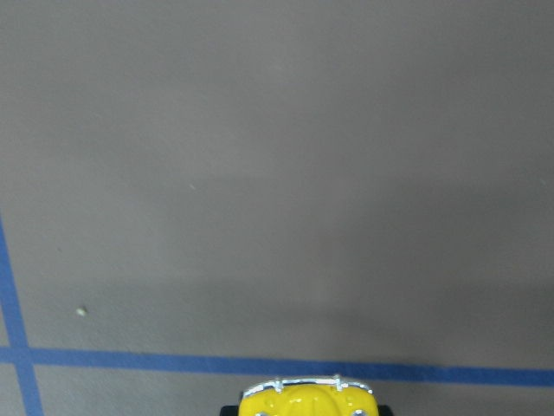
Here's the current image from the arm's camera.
range offset point [481, 367] behind point [18, 25] (m) = 0.031
measured depth of point [305, 71] (m) = 0.166
point [387, 97] camera distance (m) = 0.166
point [198, 246] camera distance (m) = 0.193
point [122, 148] distance to camera (m) = 0.181
point [316, 255] distance from lens (m) = 0.189
3D dist point [18, 25] to point [122, 148] (m) = 0.065
